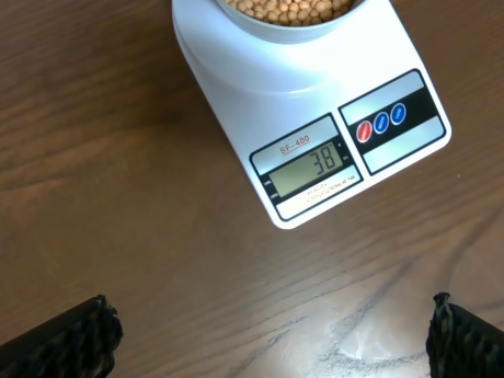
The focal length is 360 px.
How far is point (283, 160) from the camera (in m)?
0.254
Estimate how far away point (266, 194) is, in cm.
25.5
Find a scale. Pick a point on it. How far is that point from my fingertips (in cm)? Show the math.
Where the fingertips would meet: at (273, 324), depth ≈ 9.5 cm
Scale: at (251, 89), depth ≈ 23.5 cm
Forward = object depth - fingertip depth = 23.5 - 9.5 = 14.0 cm
Right of the fingertips ≈ -1.6 cm
Down from the fingertips ≈ -10.6 cm
Total distance = sqrt(forward^2 + right^2 + down^2) = sqrt(14.0^2 + (-1.6)^2 + (-10.6)^2) = 17.6 cm
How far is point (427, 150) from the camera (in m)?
0.264
